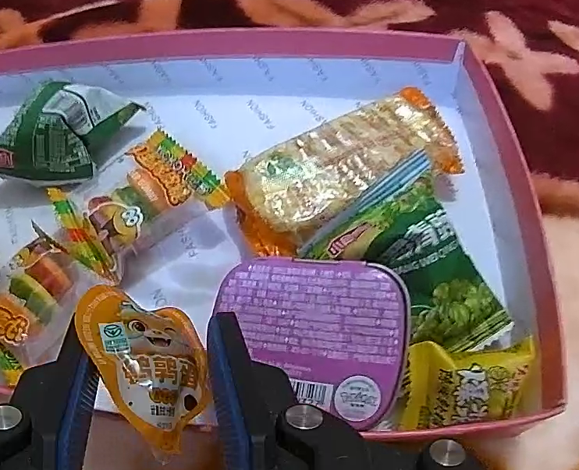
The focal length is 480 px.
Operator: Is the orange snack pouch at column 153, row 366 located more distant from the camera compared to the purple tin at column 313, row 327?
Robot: Nope.
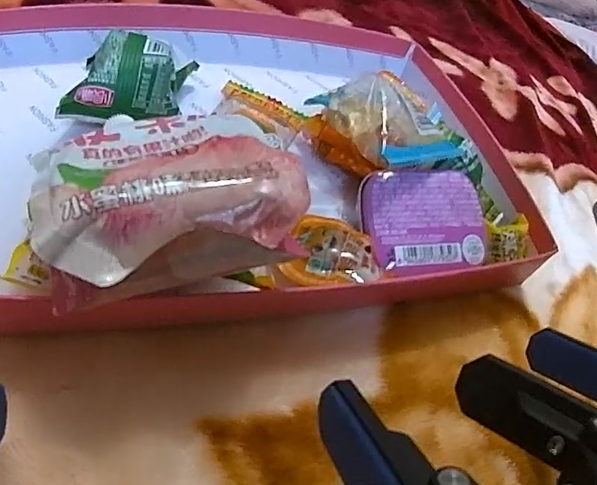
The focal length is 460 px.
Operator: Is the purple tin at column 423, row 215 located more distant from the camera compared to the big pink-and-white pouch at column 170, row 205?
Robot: Yep.
